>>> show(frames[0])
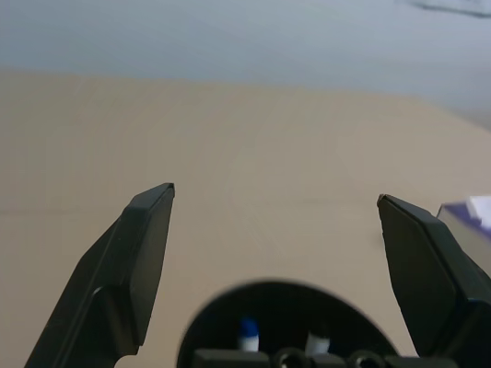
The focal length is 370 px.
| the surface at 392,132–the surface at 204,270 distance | 52.9 cm |
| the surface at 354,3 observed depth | 97.2 cm |
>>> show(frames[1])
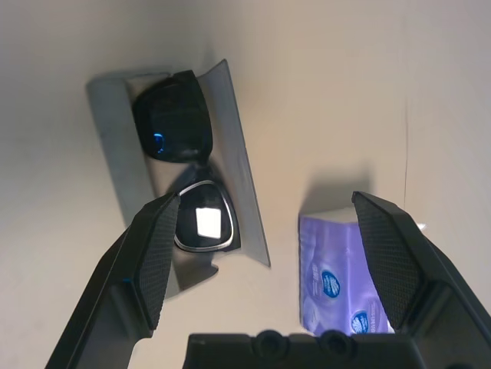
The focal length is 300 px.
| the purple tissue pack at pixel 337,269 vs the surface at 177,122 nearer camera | the surface at 177,122 |
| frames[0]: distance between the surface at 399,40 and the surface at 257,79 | 44.5 cm |
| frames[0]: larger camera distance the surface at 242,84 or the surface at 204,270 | the surface at 242,84 |
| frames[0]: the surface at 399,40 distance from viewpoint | 105.9 cm |
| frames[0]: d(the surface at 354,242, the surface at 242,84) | 60.7 cm |
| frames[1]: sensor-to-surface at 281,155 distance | 29.8 cm |
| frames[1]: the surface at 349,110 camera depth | 34.1 cm |
